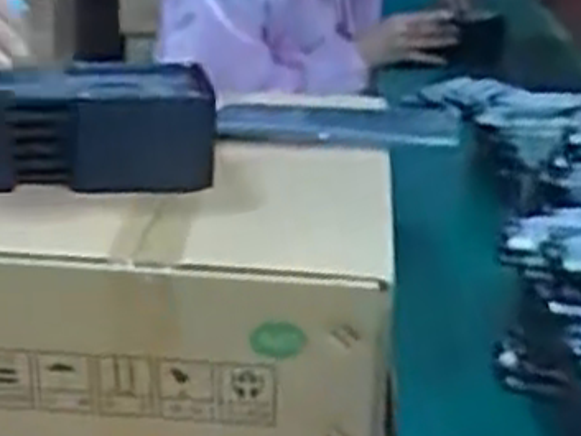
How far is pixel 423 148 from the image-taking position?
0.926 metres

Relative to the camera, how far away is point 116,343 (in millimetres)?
703

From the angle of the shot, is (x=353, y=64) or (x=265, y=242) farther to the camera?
(x=353, y=64)

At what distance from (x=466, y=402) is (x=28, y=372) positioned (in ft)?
0.951

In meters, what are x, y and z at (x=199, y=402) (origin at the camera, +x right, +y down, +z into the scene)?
(-0.056, 0.114, 0.720)

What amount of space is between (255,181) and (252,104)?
0.628ft

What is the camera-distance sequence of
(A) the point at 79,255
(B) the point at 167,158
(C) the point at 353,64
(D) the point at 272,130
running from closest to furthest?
(A) the point at 79,255 < (B) the point at 167,158 < (D) the point at 272,130 < (C) the point at 353,64

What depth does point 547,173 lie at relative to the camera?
116.5cm

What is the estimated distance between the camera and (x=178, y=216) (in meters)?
0.780

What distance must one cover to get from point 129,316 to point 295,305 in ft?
0.328

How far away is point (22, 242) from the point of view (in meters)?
0.701

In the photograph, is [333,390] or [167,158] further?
[167,158]

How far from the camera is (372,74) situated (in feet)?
5.792

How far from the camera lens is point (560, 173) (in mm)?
1138

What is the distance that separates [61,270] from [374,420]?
8.38 inches

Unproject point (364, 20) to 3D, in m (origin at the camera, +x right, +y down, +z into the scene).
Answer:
(0.116, -0.313, 1.872)

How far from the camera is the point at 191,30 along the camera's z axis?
5.656ft

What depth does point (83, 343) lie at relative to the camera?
0.703m

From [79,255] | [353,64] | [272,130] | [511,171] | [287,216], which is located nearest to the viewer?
[79,255]

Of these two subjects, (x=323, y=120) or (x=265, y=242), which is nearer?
(x=265, y=242)

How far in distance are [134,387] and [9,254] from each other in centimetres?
11.3

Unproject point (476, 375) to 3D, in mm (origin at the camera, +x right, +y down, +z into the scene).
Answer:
(126, 108, 810)

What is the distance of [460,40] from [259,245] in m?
1.120
